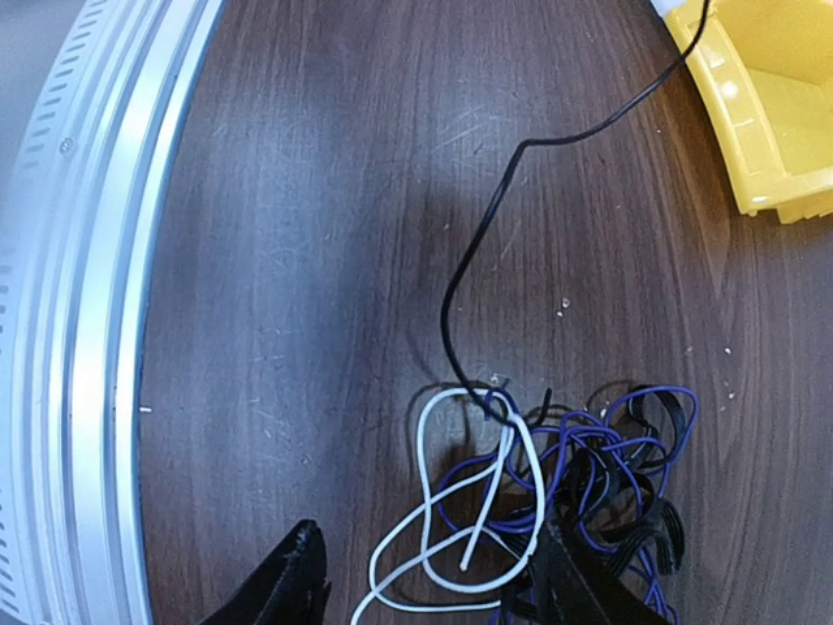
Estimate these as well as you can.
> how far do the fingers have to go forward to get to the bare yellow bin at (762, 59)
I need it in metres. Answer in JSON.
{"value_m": 0.178}
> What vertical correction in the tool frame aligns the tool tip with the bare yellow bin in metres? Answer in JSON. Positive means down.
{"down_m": -0.157}
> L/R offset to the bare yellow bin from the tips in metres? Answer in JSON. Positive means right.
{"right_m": 0.215}
